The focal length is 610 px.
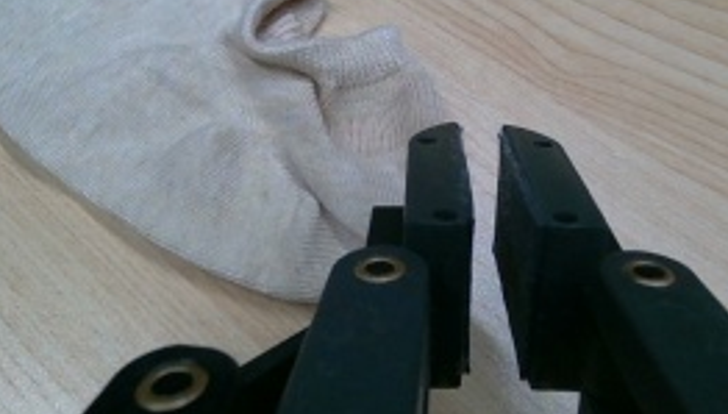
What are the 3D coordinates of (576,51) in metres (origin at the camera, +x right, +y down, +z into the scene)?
(0.058, -0.042, 0.156)

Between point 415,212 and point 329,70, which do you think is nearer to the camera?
point 415,212

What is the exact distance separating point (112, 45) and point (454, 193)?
0.402ft

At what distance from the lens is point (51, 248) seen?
0.444ft

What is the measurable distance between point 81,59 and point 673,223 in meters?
0.152

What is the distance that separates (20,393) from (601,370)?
0.104 m

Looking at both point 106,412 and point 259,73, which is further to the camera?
point 259,73

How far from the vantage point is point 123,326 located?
0.125 m

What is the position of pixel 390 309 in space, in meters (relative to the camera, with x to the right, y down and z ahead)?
(0.003, 0.010, 0.063)

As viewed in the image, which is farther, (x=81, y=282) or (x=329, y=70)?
(x=329, y=70)

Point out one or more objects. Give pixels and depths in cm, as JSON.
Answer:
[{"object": "flat sock", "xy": [120, 87], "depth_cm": 15.7}]

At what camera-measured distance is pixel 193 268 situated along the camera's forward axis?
131 mm

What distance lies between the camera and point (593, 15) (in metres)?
0.163

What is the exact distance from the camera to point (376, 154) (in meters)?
0.142

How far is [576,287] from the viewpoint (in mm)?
72

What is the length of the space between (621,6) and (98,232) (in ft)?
0.485

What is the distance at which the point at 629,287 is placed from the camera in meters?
0.063

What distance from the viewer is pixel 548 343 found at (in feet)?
0.247
